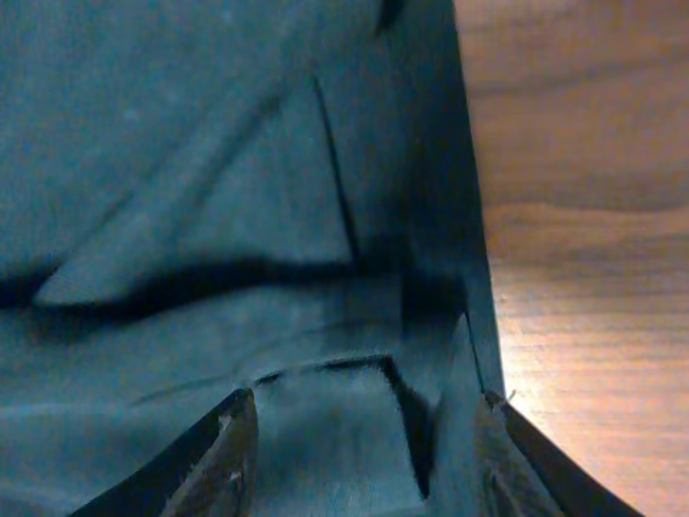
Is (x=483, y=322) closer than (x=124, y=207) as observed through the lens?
Yes

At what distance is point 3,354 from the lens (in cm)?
17.3

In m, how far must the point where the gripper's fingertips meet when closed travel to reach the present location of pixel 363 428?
0.059

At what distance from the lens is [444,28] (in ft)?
0.424

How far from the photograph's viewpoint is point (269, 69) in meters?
0.143

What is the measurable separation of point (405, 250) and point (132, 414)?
0.376 ft

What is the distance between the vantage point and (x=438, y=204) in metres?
0.136

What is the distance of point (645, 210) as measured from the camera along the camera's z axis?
0.124 m

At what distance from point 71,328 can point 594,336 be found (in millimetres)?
172

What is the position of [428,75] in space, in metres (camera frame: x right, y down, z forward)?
(0.024, -0.053, 0.132)

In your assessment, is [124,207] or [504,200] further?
[124,207]

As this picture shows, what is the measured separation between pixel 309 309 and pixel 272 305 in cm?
1.2

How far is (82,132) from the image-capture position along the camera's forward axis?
159mm

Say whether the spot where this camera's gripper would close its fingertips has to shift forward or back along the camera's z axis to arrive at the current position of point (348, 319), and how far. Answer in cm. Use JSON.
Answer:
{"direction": "forward", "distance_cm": 4.8}

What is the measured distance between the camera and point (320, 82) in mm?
139

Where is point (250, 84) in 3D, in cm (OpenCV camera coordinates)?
(-2.9, -5.4, 14.5)

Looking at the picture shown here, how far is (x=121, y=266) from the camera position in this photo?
16.3 cm

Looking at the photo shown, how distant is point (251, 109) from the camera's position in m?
0.145

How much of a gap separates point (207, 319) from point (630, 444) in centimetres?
13.5

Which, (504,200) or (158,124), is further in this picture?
(158,124)

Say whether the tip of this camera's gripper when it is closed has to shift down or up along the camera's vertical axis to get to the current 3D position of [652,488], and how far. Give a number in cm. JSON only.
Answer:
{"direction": "down", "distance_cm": 3.4}

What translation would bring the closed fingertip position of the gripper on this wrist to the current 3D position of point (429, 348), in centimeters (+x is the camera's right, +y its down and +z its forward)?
(2.2, -0.7, 4.7)

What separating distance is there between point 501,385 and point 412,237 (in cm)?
5.2

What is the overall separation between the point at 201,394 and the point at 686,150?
6.49 inches

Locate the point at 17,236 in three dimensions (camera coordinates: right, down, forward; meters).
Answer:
(-0.117, -0.008, 0.172)
